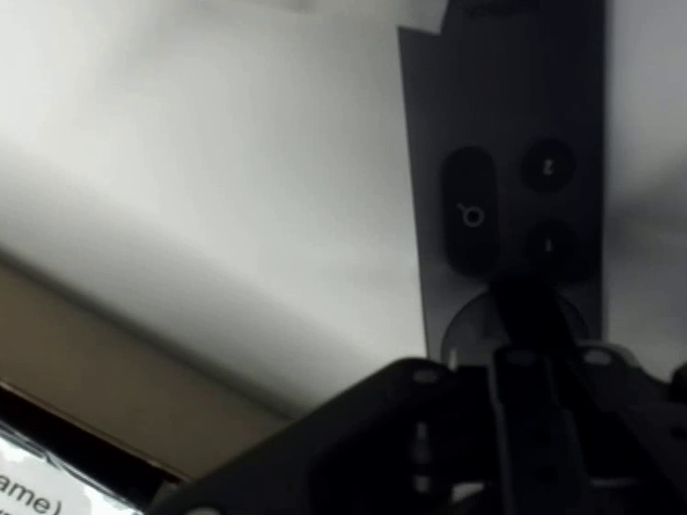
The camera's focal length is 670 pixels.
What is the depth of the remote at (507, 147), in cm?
15.7
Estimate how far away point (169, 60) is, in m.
0.153
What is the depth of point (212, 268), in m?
0.172
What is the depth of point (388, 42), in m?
0.152
